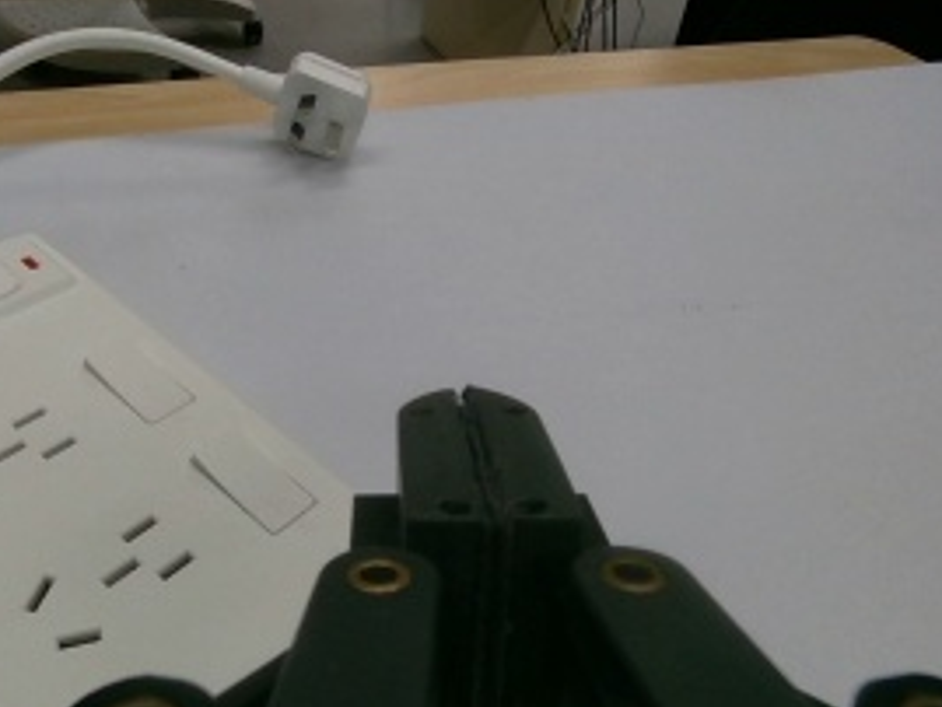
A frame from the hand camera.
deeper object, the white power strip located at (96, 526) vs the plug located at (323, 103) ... The plug
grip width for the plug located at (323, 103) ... 3 centimetres
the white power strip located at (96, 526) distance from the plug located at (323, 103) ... 21 centimetres
